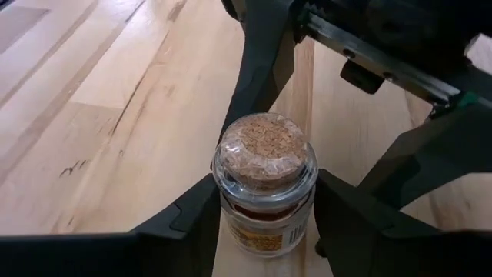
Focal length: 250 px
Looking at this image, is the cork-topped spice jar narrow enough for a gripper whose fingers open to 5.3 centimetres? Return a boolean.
True
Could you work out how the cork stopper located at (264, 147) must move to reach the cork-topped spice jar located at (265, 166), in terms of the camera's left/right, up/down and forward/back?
Right 0.0 centimetres, down 0.6 centimetres, back 0.4 centimetres
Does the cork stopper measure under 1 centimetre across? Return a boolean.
False
